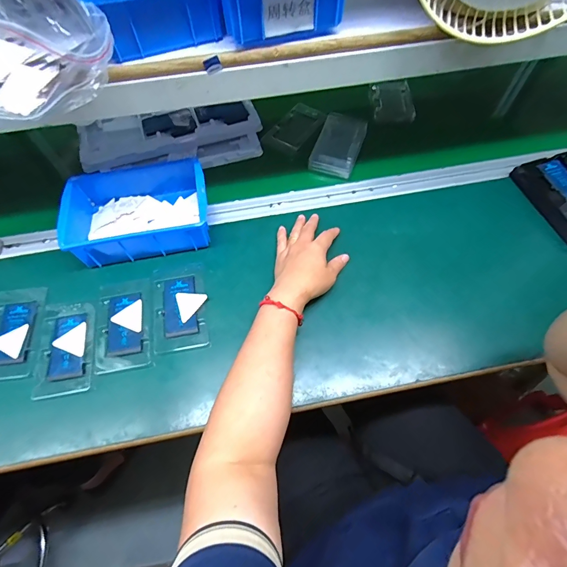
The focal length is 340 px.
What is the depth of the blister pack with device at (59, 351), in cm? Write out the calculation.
Endpoints: (69, 304), (60, 396)
Physical span ≈ 12.4 cm
Span in pixels = √((69 − 60)² + (396 − 304)²) = 92 px
Distance from the camera = focal length × physical span ÷ span in pixels = 340 × 12.4 ÷ 92 = 45.8 cm
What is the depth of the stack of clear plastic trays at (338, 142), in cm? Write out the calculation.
Endpoints: (349, 116), (326, 174)
Physical span ≈ 11.3 cm
Span in pixels = √((349 − 326)² + (174 − 116)²) = 62 px
Distance from the camera = focal length × physical span ÷ span in pixels = 340 × 11.3 ÷ 62 = 62.0 cm
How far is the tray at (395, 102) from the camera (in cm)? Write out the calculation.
Endpoints: (370, 102), (413, 102)
Physical span ≈ 8.5 cm
Span in pixels = 413 − 370 = 43 px
Distance from the camera = focal length × physical span ÷ span in pixels = 340 × 8.5 ÷ 43 = 67.2 cm
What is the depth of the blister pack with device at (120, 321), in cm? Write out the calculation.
Endpoints: (123, 283), (123, 370)
Physical span ≈ 12.0 cm
Span in pixels = 370 − 283 = 87 px
Distance from the camera = focal length × physical span ÷ span in pixels = 340 × 12.0 ÷ 87 = 46.9 cm
